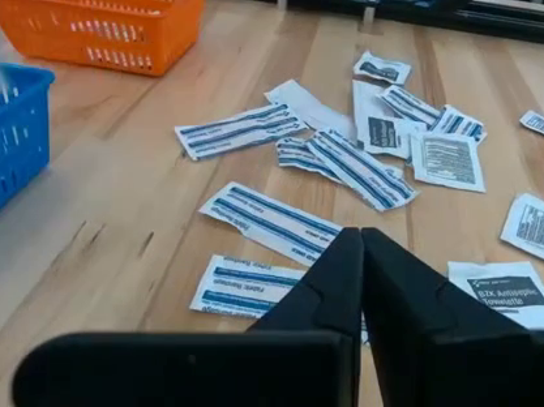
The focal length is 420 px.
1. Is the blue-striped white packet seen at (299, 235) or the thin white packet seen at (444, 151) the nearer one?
blue-striped white packet
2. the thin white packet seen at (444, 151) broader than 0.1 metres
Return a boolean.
False
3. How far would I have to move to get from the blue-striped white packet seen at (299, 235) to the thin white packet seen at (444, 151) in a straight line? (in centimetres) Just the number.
13.1
